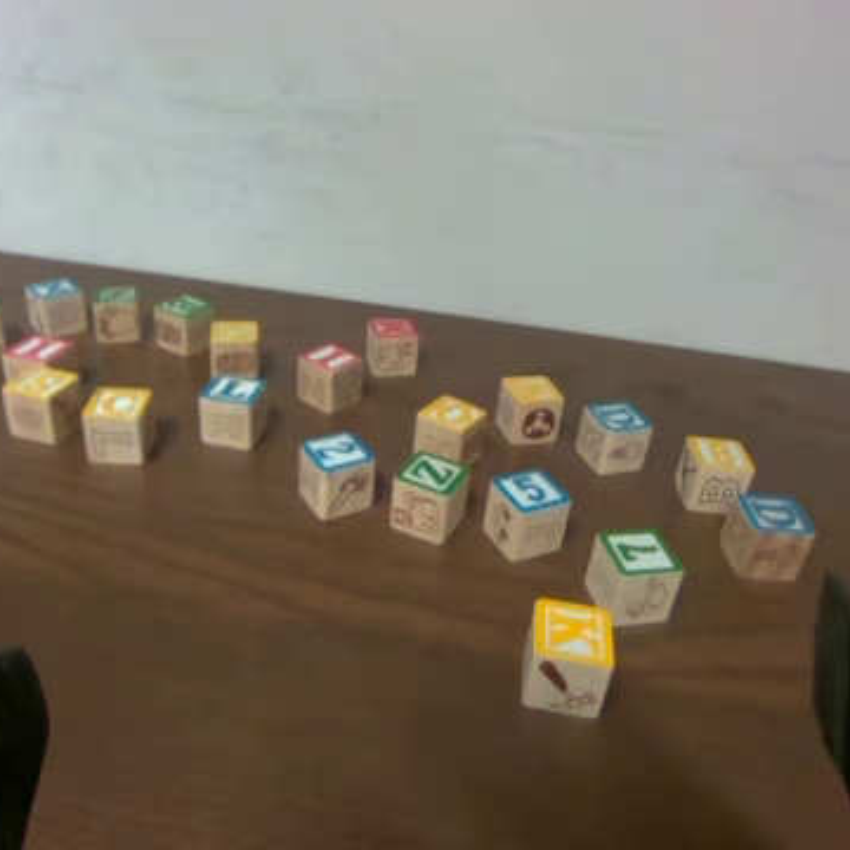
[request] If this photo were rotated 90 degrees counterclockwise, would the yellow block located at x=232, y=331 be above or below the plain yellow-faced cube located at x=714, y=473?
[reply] Below
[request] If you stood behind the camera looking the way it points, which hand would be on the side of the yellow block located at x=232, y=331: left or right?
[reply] Left
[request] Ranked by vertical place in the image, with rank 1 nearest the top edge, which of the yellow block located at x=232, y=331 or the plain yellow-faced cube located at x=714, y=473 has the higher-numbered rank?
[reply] The plain yellow-faced cube
